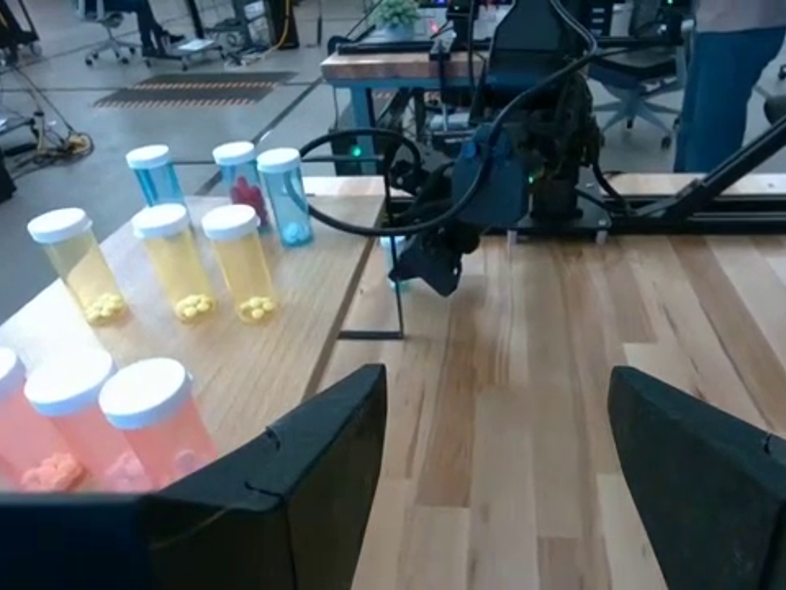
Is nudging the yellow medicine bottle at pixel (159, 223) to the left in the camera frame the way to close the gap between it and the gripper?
No
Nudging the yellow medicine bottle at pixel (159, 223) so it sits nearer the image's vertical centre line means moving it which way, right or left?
Right
